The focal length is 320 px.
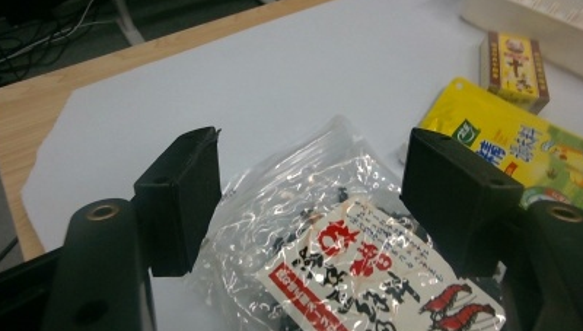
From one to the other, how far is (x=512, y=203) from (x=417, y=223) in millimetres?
161

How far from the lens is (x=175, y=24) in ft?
5.37

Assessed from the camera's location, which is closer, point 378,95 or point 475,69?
point 378,95

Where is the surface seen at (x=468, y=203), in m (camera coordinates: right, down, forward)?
(0.044, 0.009, 0.078)

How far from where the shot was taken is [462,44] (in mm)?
420

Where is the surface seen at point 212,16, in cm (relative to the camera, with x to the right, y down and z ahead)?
(-42.9, -80.5, 170.6)

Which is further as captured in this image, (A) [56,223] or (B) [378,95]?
(B) [378,95]

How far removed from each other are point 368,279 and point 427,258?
0.145 feet

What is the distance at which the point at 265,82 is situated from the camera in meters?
0.35

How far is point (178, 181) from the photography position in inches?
2.94

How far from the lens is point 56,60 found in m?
1.43

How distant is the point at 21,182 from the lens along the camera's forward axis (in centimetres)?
26.6

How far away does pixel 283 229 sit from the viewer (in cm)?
23.9

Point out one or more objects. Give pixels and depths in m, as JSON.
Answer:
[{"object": "seaweed bag", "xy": [333, 245], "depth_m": 0.211}, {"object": "yellow pouch", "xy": [521, 146], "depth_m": 0.289}, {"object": "small box", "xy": [515, 67], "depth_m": 0.350}]

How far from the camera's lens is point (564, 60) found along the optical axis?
0.38 m

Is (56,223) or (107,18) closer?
(56,223)

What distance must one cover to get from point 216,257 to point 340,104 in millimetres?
198

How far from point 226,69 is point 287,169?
0.16 meters
